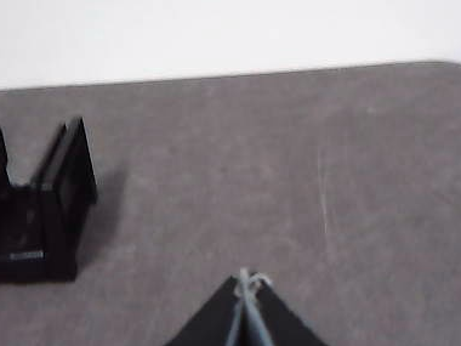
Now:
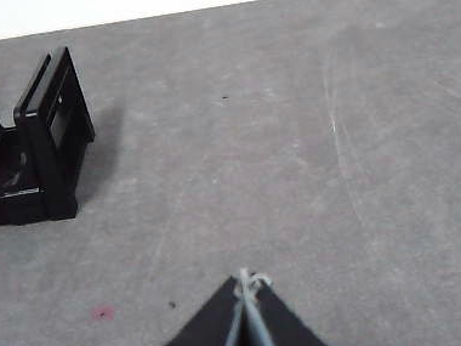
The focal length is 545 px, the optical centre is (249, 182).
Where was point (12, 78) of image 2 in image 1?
[21, 130]
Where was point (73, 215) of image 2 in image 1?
[72, 279]
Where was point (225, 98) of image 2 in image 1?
[223, 171]
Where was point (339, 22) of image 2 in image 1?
[334, 103]
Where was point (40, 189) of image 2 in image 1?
[44, 253]
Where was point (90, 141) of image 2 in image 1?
[93, 203]
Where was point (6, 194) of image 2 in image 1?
[12, 255]
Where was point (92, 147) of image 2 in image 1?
[95, 209]
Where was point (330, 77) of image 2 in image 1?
[323, 159]
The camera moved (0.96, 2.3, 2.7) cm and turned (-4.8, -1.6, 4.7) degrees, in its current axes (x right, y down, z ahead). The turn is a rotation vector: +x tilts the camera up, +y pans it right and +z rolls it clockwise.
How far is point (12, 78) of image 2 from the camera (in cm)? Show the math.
In image 1: (21, 130)
Lens distortion: small
Without the rotation = (21, 130) rotated by (4.8, 1.6, -4.7) degrees = (31, 103)
Disparity in y = 103 − 78 = 25 px
Pixels from centre = 103 − 182 = -79 px
Depth = (focal length × move down − pixels from centre × move ahead) / disparity = (545 × 2.3 − (-79) × 2.7) / 25 = (1253.5 − (-213.3)) / 25 = 1466.8 / 25 = 58.7 cm
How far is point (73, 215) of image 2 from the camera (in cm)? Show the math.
In image 1: (72, 279)
Lens distortion: small
Without the rotation = (72, 279) rotated by (4.8, 1.6, -4.7) degrees = (97, 245)
Disparity in y = 245 − 215 = 30 px
Pixels from centre = 245 − 182 = 63 px
Depth = (focal length × move down − pixels from centre × move ahead) / disparity = (545 × 2.3 − 63 × 2.7) / 30 = (1253.5 − 170.1) / 30 = 1083.4 / 30 = 36.1 cm
